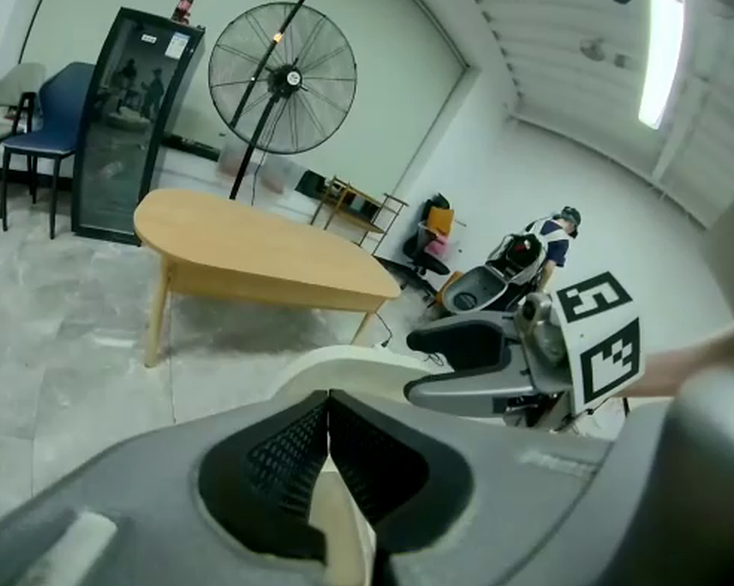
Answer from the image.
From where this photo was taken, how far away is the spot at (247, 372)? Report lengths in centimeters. 73.9
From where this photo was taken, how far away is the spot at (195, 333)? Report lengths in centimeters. 70.7
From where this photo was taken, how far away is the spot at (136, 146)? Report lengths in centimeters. 52.3
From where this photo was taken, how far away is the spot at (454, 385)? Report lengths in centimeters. 16.3
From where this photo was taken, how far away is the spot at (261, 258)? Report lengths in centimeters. 54.0
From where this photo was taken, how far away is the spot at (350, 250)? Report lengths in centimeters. 105.4
